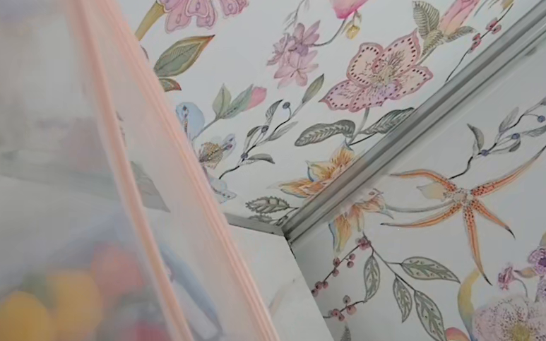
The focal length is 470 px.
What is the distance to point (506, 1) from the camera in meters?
0.75

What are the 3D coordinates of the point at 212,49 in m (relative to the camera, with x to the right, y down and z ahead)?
(-0.078, -0.135, 0.579)

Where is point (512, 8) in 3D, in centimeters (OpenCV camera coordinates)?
(33.3, -21.4, 76.4)

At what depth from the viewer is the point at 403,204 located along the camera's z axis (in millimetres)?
851

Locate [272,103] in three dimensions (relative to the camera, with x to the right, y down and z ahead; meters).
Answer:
(-0.007, -0.088, 0.693)

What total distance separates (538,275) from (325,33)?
0.43 m

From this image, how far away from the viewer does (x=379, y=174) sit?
0.89m

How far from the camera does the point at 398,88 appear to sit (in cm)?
78.7

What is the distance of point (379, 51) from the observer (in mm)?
709

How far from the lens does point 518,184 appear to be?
0.76 m

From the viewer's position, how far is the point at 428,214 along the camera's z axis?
82.4 cm

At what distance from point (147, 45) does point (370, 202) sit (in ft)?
1.67

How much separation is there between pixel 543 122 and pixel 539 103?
0.03m

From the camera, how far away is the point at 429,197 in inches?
32.64

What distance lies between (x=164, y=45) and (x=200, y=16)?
5.1 cm

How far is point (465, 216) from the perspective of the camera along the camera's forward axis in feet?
2.59

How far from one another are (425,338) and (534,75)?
40.4 centimetres
